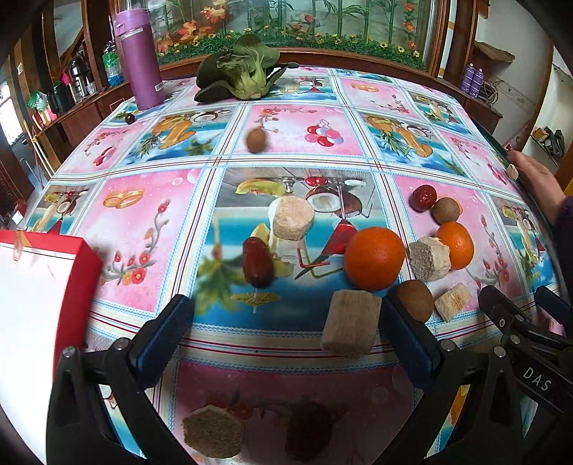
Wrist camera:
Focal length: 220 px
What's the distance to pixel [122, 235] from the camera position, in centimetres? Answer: 13.7 centimetres
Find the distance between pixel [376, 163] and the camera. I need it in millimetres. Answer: 183 millimetres
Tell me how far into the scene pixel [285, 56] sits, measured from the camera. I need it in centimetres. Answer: 81.6 centimetres
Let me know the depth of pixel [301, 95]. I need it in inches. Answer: 11.4 inches
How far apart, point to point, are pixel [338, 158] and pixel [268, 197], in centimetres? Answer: 7.8 centimetres
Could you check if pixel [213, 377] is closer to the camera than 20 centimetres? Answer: Yep
